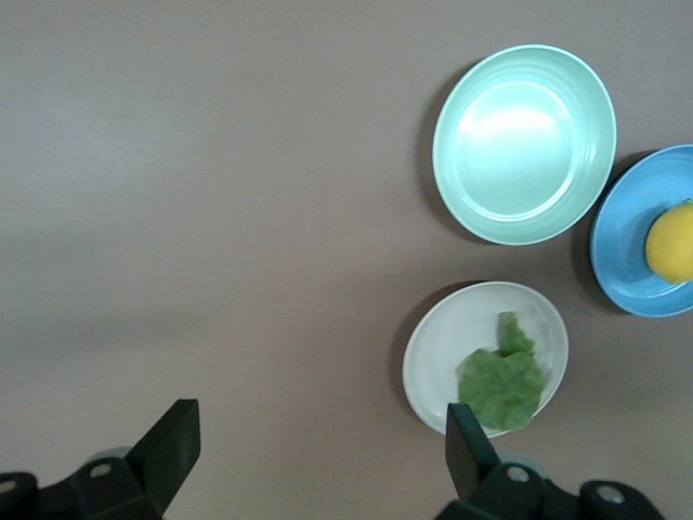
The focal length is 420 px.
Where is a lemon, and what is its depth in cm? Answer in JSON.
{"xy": [671, 242], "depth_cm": 44.6}
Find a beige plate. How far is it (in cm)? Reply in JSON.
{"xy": [440, 353], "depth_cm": 49.5}
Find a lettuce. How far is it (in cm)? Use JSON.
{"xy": [502, 381], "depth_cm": 50.0}
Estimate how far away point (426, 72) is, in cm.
42.1
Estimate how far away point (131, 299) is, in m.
0.44
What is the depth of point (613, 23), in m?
0.43
